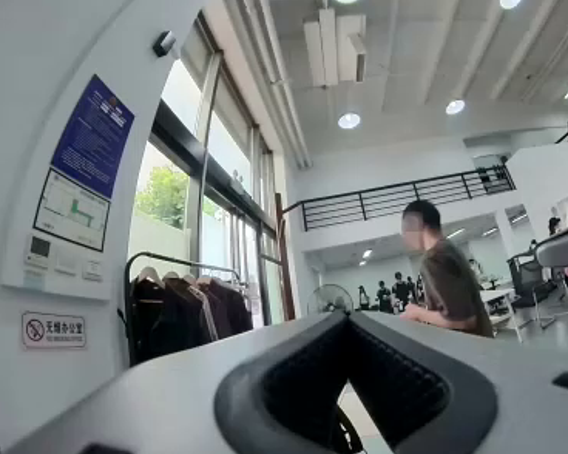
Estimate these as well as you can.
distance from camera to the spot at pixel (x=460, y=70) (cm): 387
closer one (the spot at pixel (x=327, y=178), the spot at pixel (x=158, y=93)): spot at pixel (x=158, y=93)
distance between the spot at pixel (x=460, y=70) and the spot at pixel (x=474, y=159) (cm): 247
